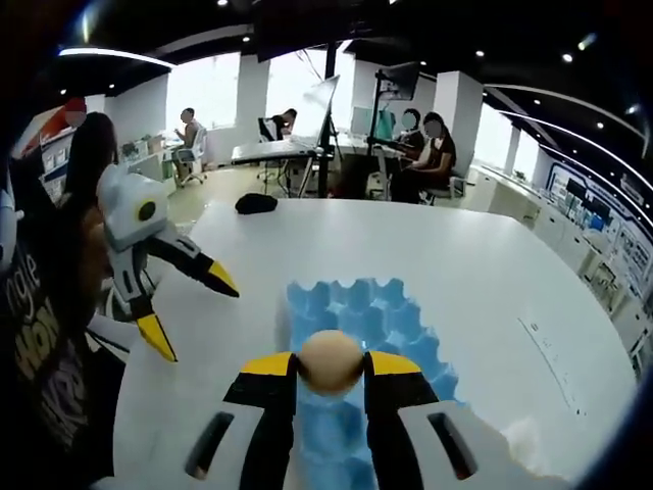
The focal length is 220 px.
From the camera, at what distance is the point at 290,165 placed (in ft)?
7.174

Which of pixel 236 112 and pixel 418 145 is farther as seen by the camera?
pixel 236 112

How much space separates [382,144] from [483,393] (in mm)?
1738

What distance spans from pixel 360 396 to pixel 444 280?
256mm

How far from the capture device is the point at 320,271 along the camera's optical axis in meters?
0.313

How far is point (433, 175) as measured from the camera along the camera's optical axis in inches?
71.78

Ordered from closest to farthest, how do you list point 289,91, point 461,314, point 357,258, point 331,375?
point 331,375, point 461,314, point 357,258, point 289,91

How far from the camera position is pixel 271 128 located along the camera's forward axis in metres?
2.025

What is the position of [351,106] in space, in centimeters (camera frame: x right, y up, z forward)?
(42.3, 292.6, 361.7)

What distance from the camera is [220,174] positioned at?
3523 millimetres

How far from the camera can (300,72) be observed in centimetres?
311.4

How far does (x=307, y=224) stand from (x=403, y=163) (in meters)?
1.964

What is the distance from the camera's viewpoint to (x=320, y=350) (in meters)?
0.106

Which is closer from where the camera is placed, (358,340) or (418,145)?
(358,340)

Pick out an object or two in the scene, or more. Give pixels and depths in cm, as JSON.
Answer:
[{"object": "round beige egg", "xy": [331, 360], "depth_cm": 9.9}, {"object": "blue moulded egg tray", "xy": [367, 322], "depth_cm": 20.9}, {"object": "white counter", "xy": [459, 265], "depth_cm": 35.8}]

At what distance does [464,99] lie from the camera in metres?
2.623

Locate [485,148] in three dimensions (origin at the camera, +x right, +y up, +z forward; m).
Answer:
(3.733, 2.499, 3.763)

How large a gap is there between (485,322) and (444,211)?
0.444 metres
